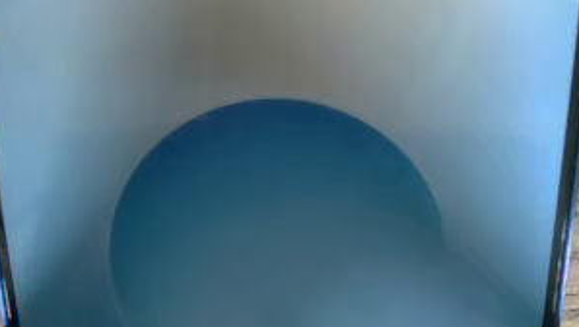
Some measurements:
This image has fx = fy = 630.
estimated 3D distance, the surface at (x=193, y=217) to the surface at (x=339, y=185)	1.8 centimetres
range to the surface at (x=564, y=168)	7.4 centimetres
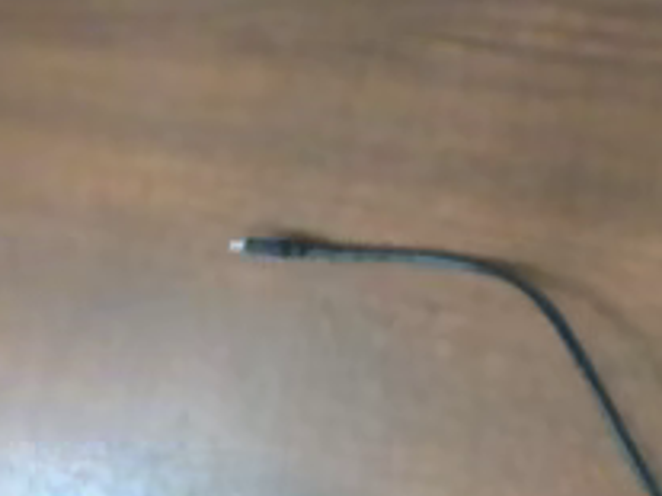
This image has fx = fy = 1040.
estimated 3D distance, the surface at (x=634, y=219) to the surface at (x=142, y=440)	23.1 centimetres
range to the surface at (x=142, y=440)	46.0 centimetres
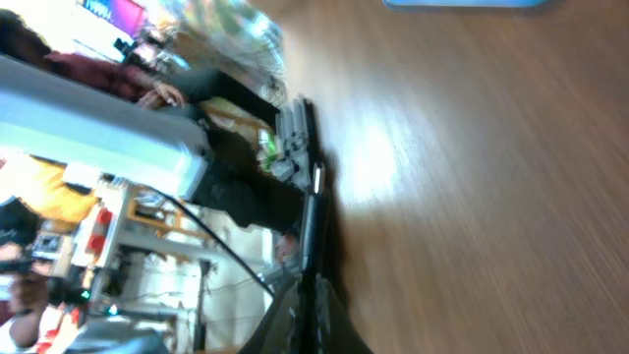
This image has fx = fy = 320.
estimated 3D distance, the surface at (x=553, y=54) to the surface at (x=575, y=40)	1.5 centimetres
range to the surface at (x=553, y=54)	25.6 centimetres
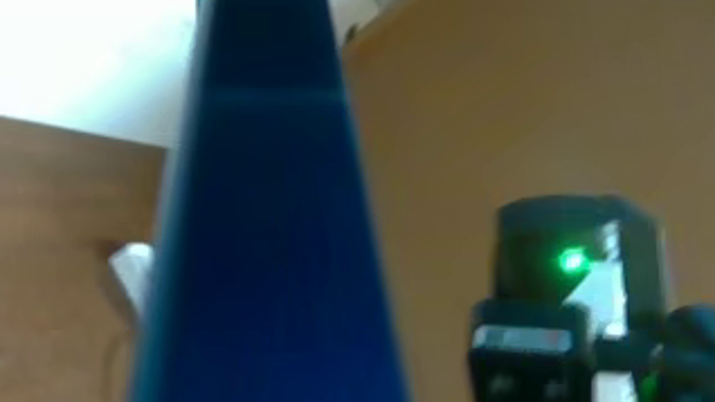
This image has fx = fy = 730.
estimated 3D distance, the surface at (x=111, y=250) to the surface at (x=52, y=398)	22.5 centimetres
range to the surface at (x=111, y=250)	72.4 centimetres
